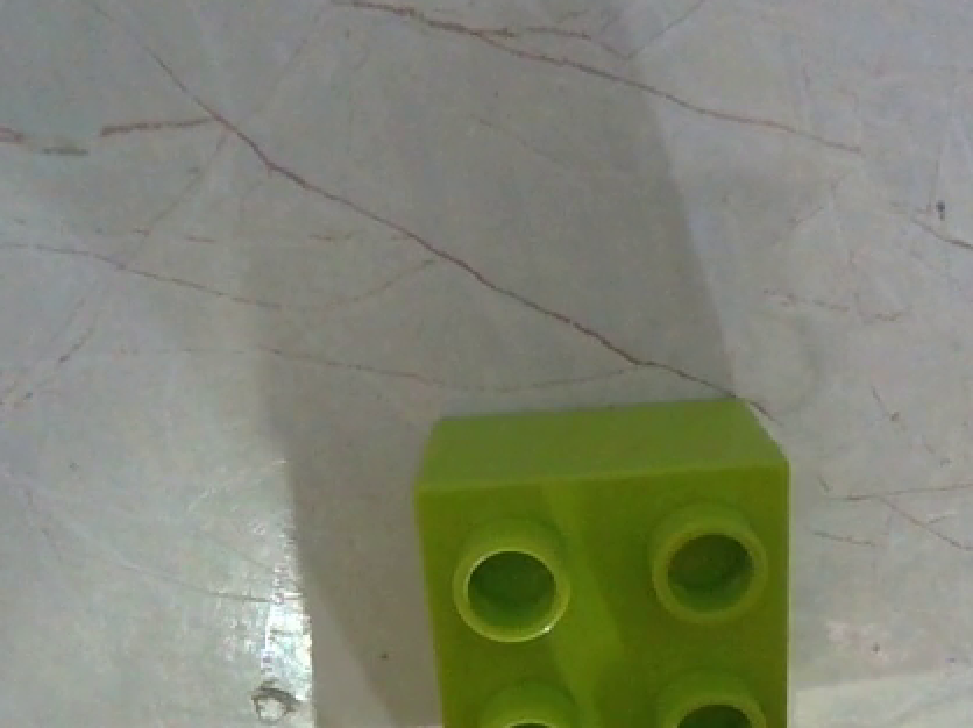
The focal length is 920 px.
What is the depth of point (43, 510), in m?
0.091
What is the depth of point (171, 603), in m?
0.095
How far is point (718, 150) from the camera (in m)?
0.086
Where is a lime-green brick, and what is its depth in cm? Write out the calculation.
Pixel: (606, 545)
Endpoints: (443, 698), (785, 698)
Size in the image = 785 − 443 = 342 px
True size ≈ 3.1 cm
Depth = focal length × true size / size in the image = 920 × 3.1 / 342 = 8.3 cm
